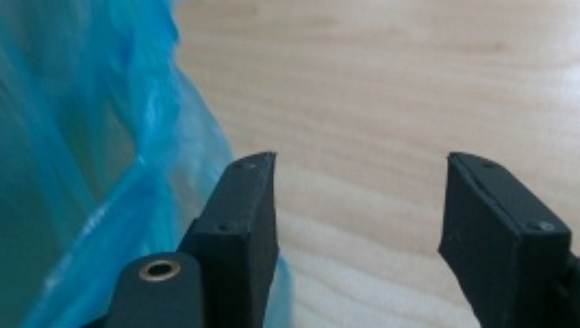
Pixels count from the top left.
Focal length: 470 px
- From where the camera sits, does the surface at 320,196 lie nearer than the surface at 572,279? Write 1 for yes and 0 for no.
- 0
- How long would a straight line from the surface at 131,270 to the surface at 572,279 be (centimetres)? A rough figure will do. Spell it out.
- six centimetres
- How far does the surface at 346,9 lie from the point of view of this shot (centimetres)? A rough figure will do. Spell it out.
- twenty-five centimetres
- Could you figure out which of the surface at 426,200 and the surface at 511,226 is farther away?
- the surface at 426,200
